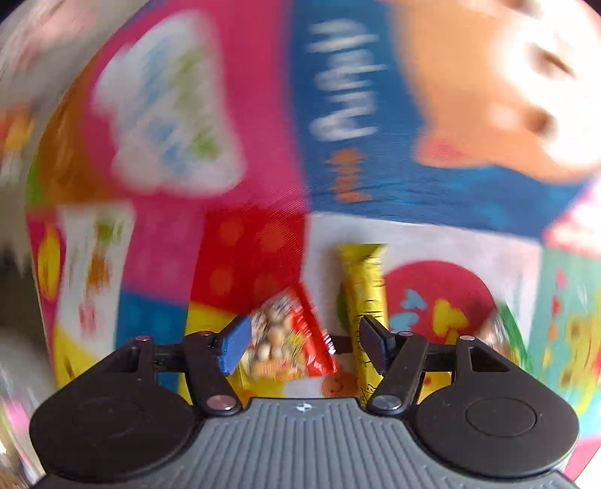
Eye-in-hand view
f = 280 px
Compare the depth of the spot at pixel (x=103, y=262) and the spot at pixel (x=388, y=287); which is closer to the camera?
The spot at pixel (x=388, y=287).
distance from camera to the spot at pixel (x=115, y=235)?
27.2 centimetres.
Of the two, the spot at pixel (x=248, y=302) and the spot at pixel (x=261, y=148), which one is farther back?
The spot at pixel (x=248, y=302).
Find out if the spot at pixel (x=171, y=267) is farther than 10 centimetres from the camera
Reply YES or NO.
YES.
Looking at this photo, what's the depth of the spot at pixel (x=454, y=63)?
9.6 centimetres.
